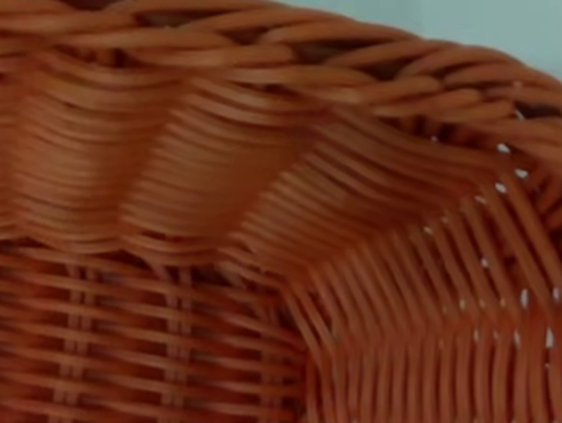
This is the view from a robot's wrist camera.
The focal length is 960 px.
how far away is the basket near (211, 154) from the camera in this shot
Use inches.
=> 7.2 inches
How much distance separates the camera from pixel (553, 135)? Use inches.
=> 6.6 inches
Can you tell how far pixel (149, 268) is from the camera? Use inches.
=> 9.0 inches
